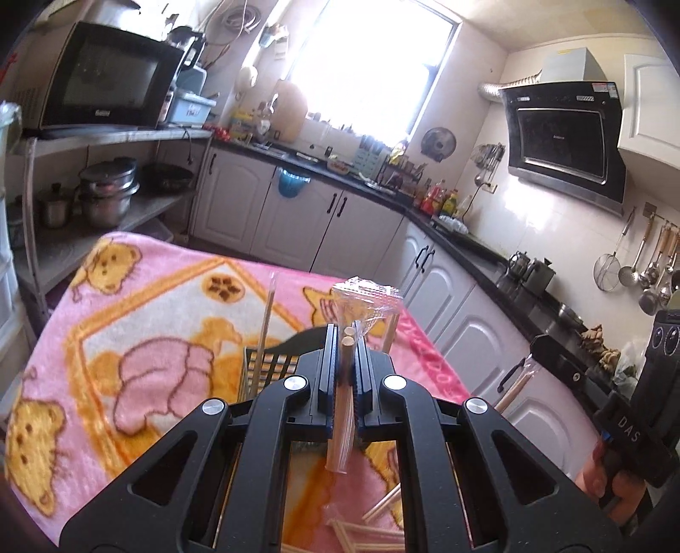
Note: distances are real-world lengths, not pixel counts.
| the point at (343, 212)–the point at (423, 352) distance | 111.7cm |
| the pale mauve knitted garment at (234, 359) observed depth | Not found |
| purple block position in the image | Not in view |
